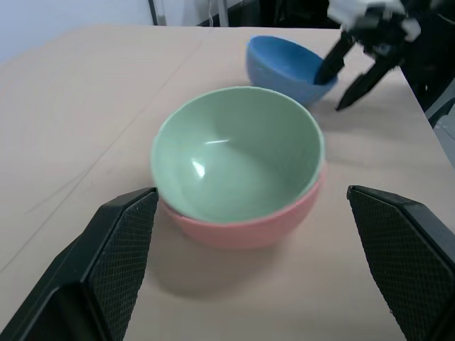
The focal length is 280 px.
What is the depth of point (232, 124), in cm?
26.2
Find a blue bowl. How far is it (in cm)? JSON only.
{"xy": [293, 67], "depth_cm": 38.9}
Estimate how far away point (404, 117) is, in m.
0.35
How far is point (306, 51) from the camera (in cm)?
37.7
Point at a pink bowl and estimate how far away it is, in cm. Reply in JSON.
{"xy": [264, 231], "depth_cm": 17.1}
